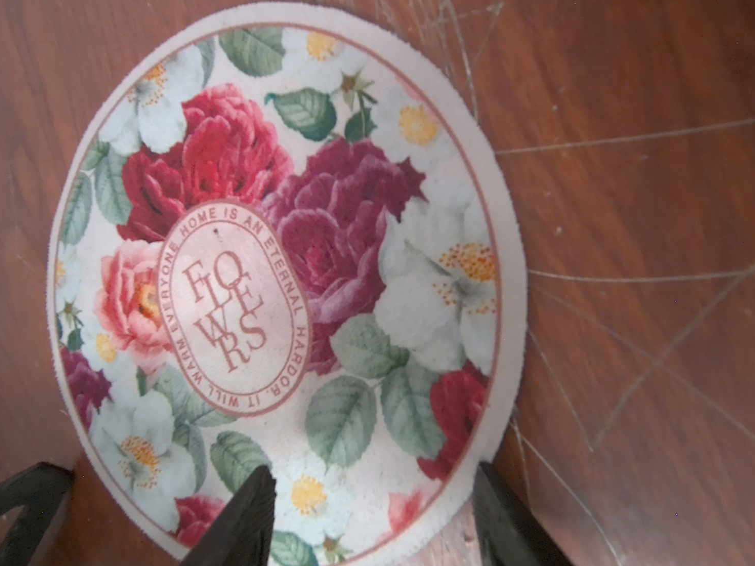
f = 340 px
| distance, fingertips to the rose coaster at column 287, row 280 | 2.5 inches |
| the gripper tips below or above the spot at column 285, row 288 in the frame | below |
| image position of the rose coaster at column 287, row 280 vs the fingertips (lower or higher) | higher |
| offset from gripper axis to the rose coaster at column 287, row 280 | 1.2 inches left and 1.6 inches up |
